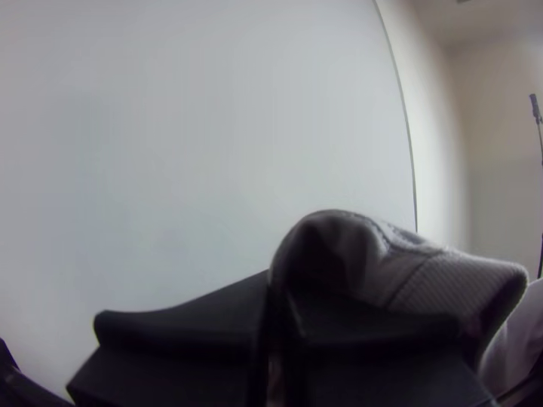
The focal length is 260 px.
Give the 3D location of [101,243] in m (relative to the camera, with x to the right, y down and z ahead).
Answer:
(-0.268, 0.061, 0.344)

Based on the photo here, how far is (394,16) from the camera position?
37.82 inches

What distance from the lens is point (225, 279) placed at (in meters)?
0.460

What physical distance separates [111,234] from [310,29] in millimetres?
709

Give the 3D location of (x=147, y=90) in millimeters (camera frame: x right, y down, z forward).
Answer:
(-218, -199, 390)

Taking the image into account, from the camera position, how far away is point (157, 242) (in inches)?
15.59

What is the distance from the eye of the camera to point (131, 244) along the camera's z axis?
371 mm

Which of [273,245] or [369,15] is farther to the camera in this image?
[369,15]

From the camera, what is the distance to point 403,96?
89.1cm

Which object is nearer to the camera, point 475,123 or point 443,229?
point 443,229

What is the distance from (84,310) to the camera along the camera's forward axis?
1.029 ft

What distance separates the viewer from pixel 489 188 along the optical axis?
1.270 metres

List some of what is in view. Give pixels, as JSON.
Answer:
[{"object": "shirt", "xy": [444, 282]}]

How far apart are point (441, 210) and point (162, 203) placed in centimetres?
119.3

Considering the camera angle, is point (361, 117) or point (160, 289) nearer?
point (160, 289)

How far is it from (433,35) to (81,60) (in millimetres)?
2001

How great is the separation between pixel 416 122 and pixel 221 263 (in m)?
0.966

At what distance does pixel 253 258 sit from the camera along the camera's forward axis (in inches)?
19.51
